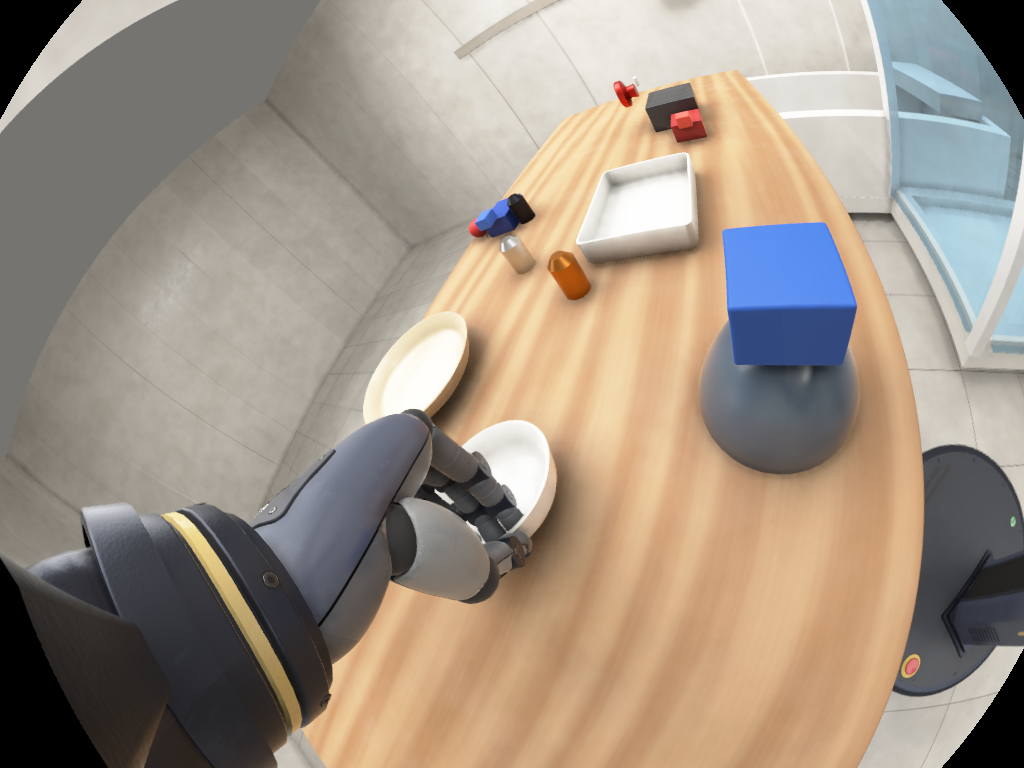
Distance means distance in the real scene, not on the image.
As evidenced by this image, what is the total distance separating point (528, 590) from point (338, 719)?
0.833 feet

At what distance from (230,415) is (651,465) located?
3454 mm

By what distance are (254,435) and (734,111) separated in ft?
12.08

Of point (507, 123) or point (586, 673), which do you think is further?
point (507, 123)

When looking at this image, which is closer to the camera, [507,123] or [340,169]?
[507,123]

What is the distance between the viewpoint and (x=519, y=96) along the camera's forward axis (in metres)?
1.92

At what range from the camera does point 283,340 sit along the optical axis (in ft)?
9.27

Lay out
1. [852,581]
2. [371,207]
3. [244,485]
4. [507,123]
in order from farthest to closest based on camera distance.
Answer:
[371,207] → [244,485] → [507,123] → [852,581]

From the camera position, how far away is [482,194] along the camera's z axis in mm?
2894

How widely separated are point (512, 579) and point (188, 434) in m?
3.42

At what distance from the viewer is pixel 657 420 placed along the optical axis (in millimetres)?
211

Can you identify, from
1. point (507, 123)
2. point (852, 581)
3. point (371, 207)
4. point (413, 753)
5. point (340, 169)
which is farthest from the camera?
point (371, 207)

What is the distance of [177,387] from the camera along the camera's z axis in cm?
200.9

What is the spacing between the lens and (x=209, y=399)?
2257mm

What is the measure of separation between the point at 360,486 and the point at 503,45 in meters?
2.76

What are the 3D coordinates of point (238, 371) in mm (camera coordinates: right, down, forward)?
(-2491, -114, 2479)

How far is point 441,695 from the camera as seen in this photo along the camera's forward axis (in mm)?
171

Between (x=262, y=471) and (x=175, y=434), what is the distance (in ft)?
3.09

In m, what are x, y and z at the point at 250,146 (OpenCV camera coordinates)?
(-2.665, -2.420, 2.226)

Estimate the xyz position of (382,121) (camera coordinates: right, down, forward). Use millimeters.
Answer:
(-1175, -2382, 2368)

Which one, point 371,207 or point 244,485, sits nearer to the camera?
point 244,485

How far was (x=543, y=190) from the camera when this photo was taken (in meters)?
0.54

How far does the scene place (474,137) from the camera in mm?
2353
